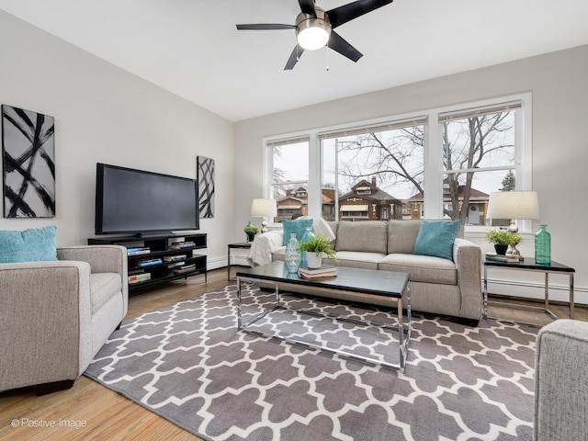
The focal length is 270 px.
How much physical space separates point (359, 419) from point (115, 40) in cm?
365

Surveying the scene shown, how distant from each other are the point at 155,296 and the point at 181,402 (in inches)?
80.7

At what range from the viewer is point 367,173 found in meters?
3.92

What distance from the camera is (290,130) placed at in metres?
4.38

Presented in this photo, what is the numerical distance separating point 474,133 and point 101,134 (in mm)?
4300

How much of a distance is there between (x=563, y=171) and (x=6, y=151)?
520 cm

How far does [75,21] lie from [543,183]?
4.76 metres

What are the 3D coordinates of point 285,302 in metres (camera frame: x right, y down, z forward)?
(-0.09, 0.85, 2.84)

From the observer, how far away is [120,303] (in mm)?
2045

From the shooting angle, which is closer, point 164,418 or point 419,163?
point 164,418

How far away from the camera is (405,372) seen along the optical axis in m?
1.57

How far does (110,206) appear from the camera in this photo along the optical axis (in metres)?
2.81

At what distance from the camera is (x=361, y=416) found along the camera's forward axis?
4.04ft

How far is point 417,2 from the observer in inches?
85.8

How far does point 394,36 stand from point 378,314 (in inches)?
103

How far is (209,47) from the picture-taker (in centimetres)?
278

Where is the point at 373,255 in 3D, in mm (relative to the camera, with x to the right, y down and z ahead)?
(862, 384, 2965)

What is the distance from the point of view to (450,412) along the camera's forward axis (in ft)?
4.11

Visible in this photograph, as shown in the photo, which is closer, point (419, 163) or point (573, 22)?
point (573, 22)

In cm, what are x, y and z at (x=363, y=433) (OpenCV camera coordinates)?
(29, 88, 114)

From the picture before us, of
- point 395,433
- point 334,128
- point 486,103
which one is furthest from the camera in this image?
point 334,128

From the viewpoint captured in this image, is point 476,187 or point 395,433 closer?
point 395,433

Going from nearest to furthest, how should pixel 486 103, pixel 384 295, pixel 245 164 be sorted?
pixel 384 295, pixel 486 103, pixel 245 164
